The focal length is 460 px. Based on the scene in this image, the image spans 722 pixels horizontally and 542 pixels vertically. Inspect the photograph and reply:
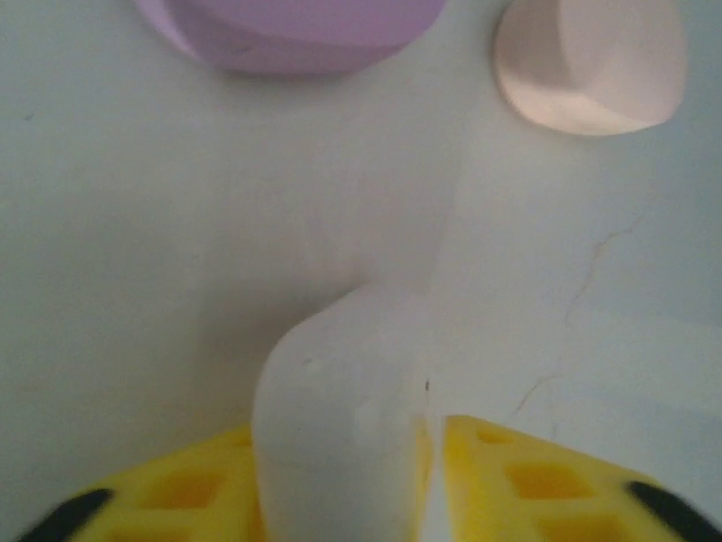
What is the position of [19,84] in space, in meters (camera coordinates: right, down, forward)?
(-0.056, -0.030, 0.073)

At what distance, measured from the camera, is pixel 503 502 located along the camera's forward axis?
0.183 feet

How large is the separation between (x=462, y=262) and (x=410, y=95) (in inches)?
1.78

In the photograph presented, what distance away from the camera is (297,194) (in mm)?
98

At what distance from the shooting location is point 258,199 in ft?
0.31

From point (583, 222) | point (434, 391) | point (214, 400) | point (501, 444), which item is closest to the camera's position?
point (501, 444)

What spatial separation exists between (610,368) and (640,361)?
0.77 inches

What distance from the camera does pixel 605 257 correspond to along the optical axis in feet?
0.51

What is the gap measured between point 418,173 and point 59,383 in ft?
0.29

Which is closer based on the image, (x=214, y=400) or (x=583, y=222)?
(x=214, y=400)

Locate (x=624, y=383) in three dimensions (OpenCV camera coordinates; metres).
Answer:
(0.096, 0.041, 0.165)

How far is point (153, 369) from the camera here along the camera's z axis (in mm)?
85

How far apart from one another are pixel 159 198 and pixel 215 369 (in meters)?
0.04

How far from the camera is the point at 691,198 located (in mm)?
185

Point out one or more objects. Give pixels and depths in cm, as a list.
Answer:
- purple case [291,28]: 7.5 cm
- peach case [592,57]: 11.2 cm
- white charging case [337,386]: 5.1 cm

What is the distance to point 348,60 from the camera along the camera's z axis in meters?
0.09

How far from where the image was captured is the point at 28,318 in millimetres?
75
